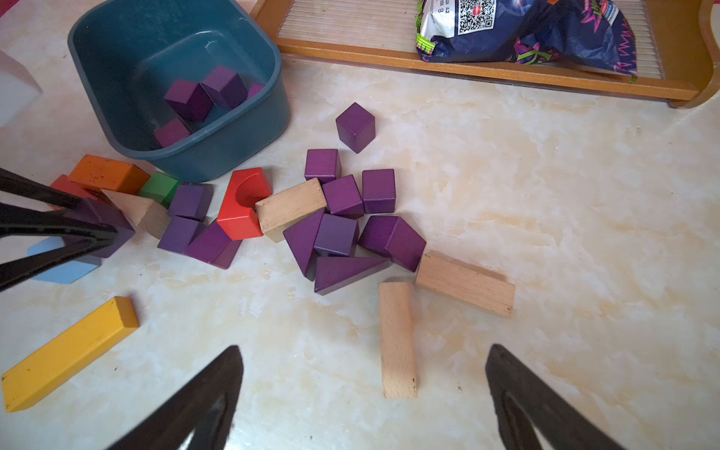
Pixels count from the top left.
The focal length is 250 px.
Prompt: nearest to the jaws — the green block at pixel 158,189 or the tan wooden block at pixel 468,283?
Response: The tan wooden block

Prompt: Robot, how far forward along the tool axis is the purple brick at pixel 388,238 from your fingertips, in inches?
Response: 4.5 inches

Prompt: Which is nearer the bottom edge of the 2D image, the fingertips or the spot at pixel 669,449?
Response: The spot at pixel 669,449

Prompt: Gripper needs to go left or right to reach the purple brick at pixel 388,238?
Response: Right

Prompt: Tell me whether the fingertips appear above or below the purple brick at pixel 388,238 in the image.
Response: Below

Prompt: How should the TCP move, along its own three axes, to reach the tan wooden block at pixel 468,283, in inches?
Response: Right by 3.3 inches, down by 1.8 inches, forward by 3.8 inches

